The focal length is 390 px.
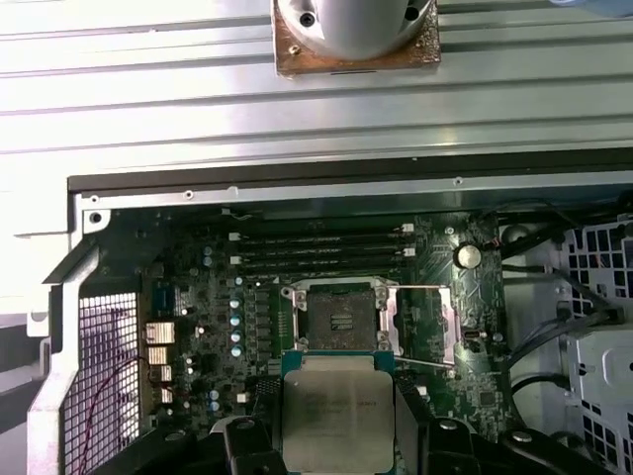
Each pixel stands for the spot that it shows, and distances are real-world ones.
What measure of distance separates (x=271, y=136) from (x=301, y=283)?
14.3 cm

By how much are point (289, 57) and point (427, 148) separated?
0.157 metres

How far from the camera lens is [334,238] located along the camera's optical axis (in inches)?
13.58

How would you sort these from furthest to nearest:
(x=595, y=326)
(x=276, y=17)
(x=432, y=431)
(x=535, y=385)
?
(x=276, y=17) > (x=535, y=385) > (x=595, y=326) > (x=432, y=431)

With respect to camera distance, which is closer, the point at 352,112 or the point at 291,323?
the point at 291,323

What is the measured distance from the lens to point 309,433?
0.152 m

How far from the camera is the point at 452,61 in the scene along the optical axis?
377 millimetres

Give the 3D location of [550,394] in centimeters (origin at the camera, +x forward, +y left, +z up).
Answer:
(34.7, -21.1, -13.7)

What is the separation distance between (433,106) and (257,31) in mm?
187

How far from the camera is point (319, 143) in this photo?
0.371 meters

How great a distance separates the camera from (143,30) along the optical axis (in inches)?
15.02

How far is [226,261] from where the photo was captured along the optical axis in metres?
0.345

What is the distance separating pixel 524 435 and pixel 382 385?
5.9 cm

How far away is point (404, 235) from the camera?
33.6 centimetres

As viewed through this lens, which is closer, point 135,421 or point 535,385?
point 135,421

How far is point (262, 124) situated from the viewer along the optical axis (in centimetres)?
37.6

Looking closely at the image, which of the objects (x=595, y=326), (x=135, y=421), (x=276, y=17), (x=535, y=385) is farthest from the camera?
(x=276, y=17)

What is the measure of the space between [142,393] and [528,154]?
31.5 centimetres

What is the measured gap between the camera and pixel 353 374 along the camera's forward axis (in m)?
0.158

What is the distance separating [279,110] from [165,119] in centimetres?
11.0

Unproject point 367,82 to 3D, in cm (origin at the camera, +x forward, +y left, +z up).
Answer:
(37.8, -5.1, 15.3)

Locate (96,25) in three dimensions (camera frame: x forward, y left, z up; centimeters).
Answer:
(38.1, 21.4, 21.3)

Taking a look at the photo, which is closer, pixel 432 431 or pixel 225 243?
pixel 432 431
